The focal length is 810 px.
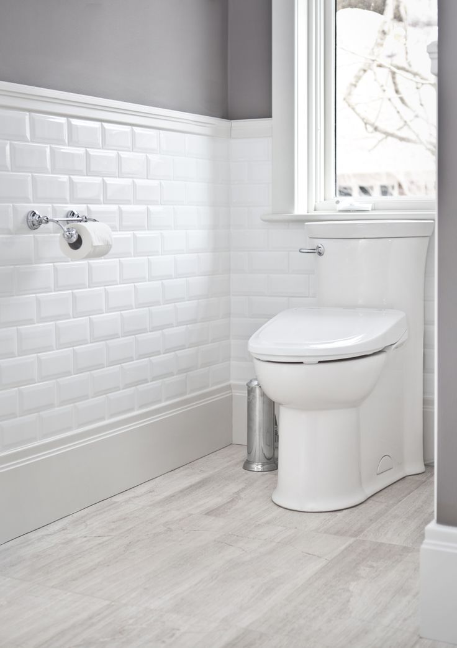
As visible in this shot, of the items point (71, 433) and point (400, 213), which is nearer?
point (71, 433)

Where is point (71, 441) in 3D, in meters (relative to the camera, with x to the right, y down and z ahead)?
(-0.49, 0.37, 2.54)

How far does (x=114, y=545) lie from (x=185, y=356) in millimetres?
967

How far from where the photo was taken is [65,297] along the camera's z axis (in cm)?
249

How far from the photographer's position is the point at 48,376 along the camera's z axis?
245 centimetres

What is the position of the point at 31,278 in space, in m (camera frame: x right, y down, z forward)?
(-0.57, -0.13, 2.36)

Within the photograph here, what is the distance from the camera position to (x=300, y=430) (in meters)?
2.55

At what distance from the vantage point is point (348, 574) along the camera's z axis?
81.5 inches

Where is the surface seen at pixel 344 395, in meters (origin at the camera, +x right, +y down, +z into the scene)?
(0.36, 0.22, 2.51)

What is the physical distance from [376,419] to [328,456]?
28cm

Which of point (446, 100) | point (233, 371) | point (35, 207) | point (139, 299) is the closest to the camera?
point (446, 100)

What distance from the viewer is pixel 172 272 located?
9.84ft

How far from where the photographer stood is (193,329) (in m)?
3.15

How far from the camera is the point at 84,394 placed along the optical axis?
261 centimetres

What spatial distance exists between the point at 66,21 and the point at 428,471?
6.46 ft

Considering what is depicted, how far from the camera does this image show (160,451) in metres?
2.96

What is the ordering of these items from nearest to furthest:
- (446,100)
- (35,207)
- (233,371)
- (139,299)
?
1. (446,100)
2. (35,207)
3. (139,299)
4. (233,371)

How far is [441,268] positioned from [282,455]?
108cm

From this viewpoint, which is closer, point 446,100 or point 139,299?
point 446,100

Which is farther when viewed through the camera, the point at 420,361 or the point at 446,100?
the point at 420,361

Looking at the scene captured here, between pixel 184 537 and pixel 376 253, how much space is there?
118cm

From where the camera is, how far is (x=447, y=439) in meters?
1.75

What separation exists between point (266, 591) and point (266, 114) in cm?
197
